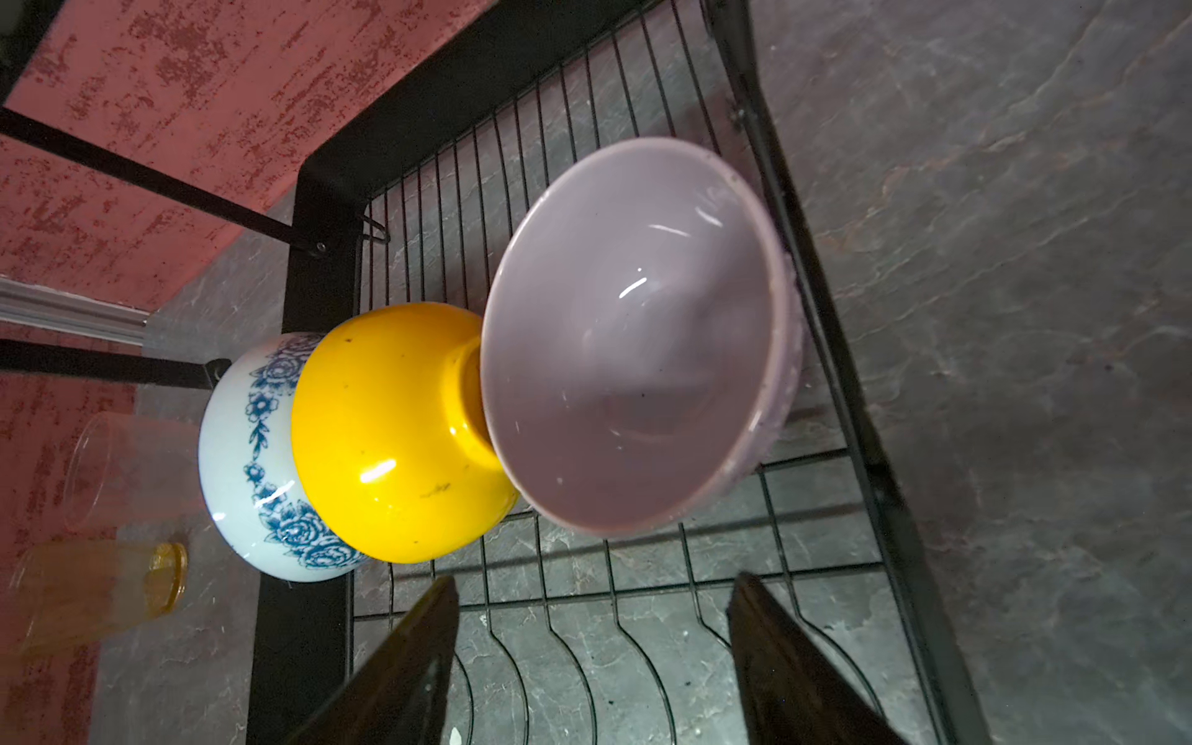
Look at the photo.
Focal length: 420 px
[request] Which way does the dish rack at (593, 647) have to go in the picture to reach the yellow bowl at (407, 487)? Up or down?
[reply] up
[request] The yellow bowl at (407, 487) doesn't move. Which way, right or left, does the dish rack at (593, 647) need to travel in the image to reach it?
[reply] left
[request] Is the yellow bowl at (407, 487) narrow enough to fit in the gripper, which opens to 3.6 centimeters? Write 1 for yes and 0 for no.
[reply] 0
